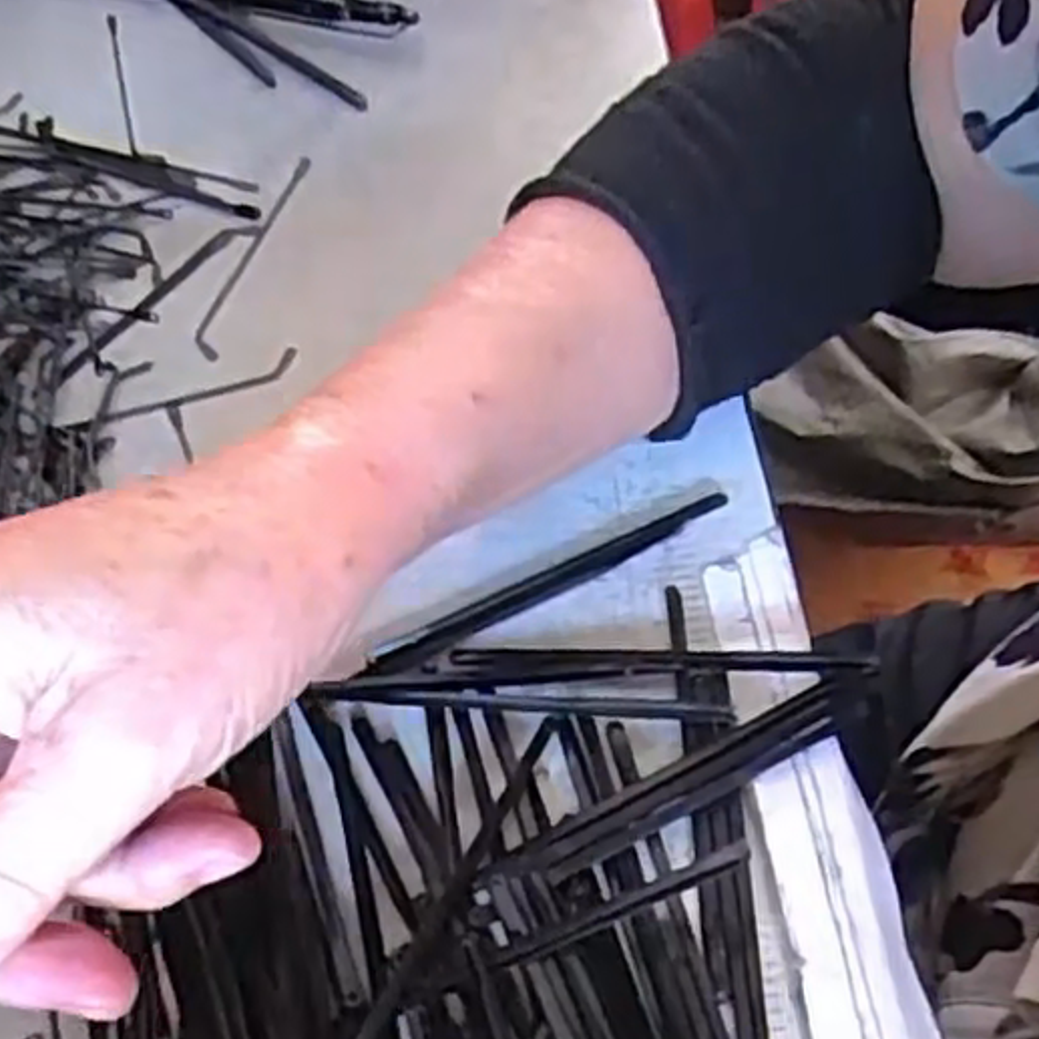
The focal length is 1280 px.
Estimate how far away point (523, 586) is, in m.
0.315
